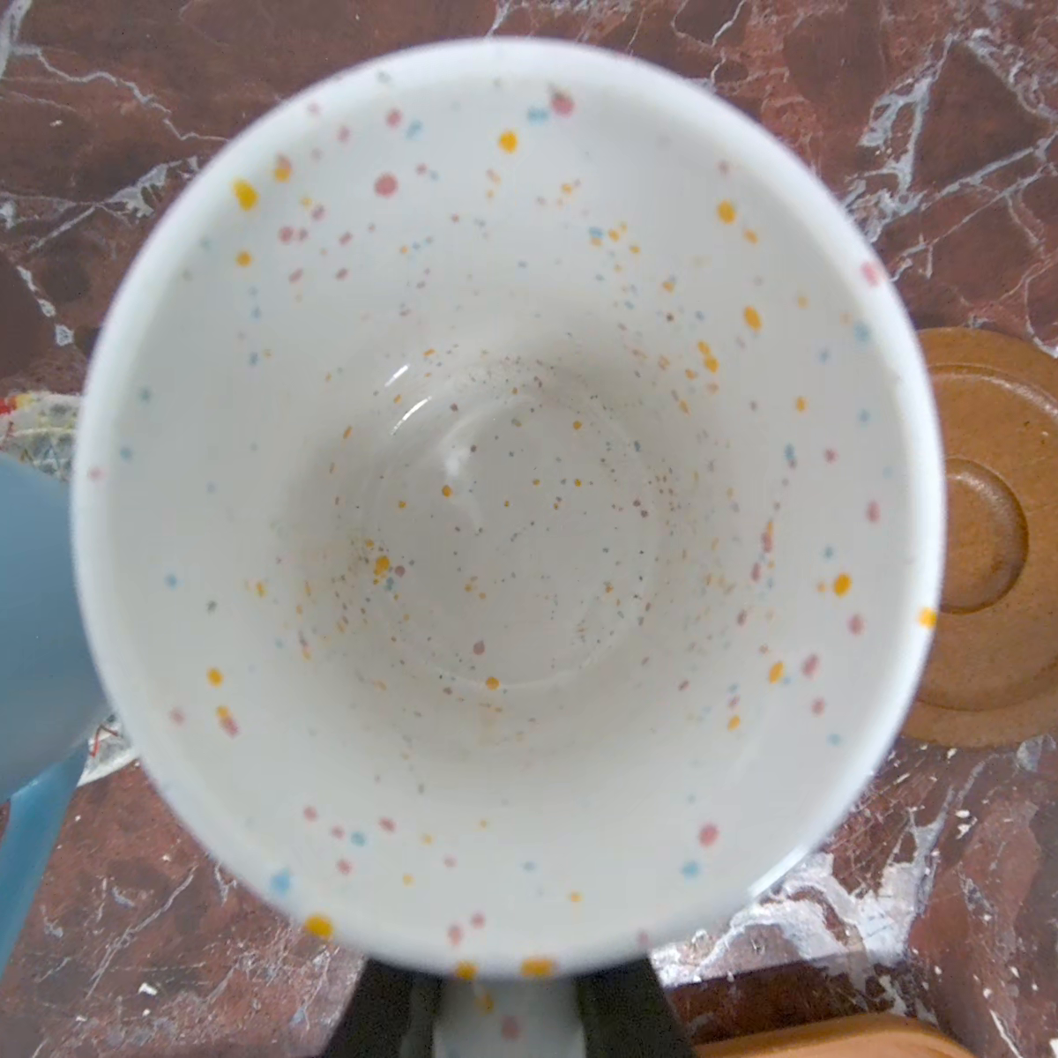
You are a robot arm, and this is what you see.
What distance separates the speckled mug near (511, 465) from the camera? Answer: 13.3 centimetres
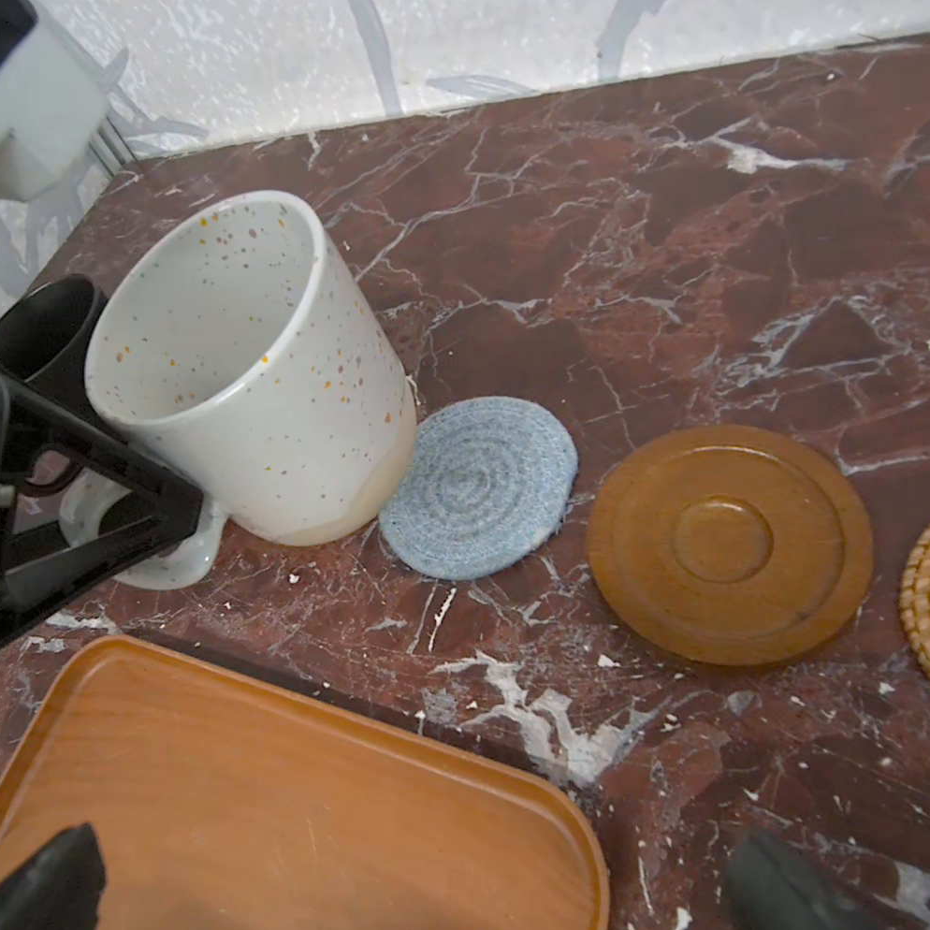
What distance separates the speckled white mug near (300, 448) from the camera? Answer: 19.6 centimetres
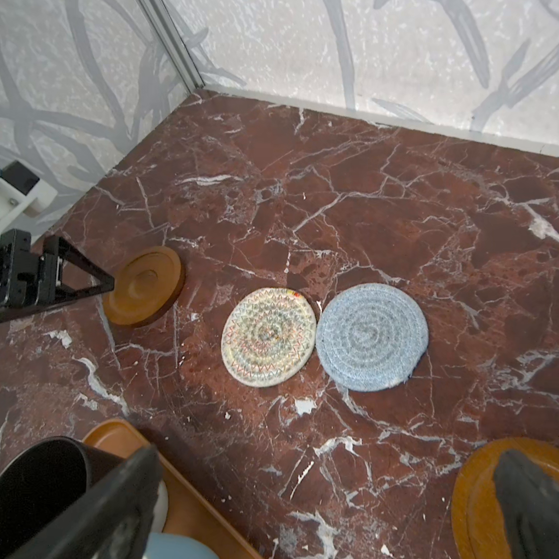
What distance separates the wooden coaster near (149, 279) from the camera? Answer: 43.7 centimetres
